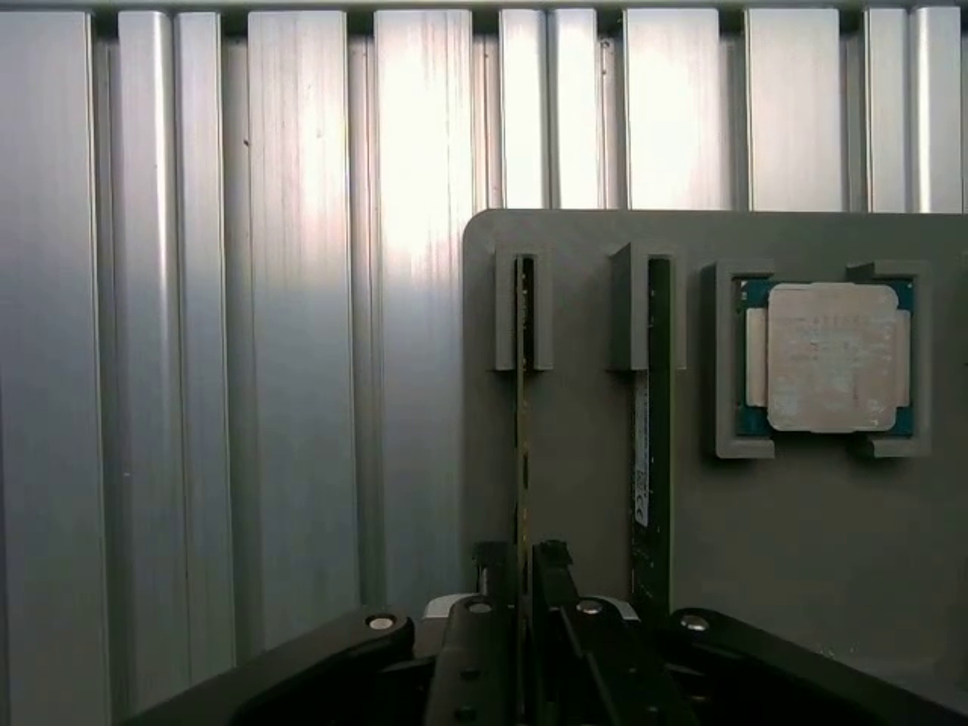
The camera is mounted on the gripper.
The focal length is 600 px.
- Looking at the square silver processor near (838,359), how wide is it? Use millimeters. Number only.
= 43
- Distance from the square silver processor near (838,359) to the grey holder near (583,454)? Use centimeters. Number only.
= 7.8
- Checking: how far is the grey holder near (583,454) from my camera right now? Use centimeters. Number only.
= 18.2
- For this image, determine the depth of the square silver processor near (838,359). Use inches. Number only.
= 6.7
